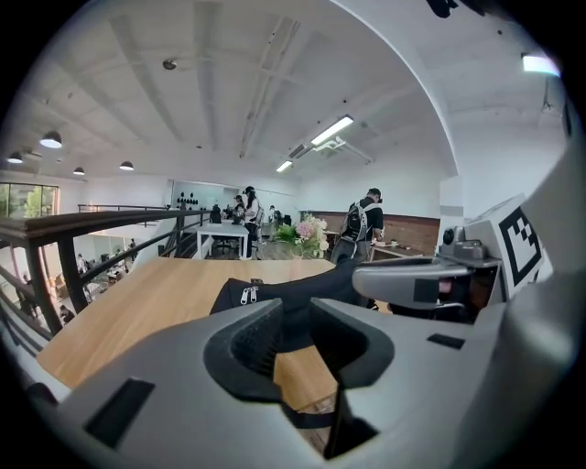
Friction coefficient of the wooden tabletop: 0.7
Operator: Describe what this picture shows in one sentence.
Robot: A gripper is over a wooden table with a dark zippered fabric item on it, in a bright, white-walled room with flowers, railings and several people in the background.
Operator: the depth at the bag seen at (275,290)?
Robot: 0.27 meters
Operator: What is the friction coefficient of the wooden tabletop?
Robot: The friction coefficient of the wooden tabletop is 0.7.
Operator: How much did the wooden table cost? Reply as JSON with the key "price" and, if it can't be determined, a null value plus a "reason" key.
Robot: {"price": null, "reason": "The price of the table can't be told from the photo."}
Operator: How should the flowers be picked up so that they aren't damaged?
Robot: Gently, by the stems or container
